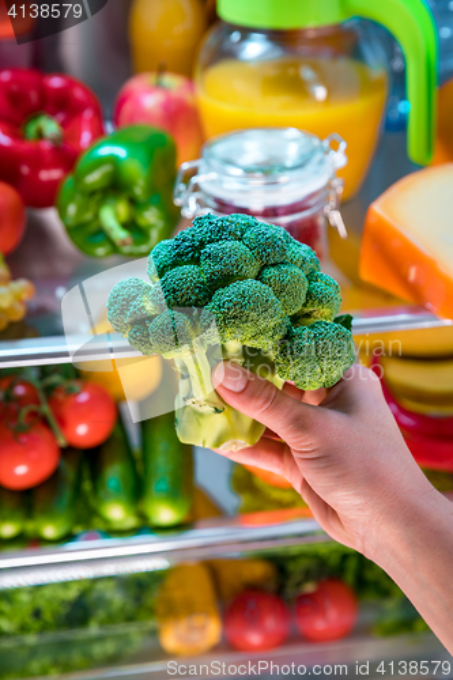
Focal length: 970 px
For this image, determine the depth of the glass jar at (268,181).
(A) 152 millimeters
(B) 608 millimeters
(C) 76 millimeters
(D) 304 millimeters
(B)
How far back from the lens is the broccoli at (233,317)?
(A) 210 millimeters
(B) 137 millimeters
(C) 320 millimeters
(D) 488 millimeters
(D)
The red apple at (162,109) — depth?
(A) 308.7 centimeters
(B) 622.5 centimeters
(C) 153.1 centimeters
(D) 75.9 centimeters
(D)
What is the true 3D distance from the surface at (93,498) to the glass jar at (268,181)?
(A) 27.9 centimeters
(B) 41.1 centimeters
(A)
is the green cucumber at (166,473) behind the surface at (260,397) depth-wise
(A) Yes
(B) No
(A)
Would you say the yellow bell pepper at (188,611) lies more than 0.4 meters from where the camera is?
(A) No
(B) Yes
(B)
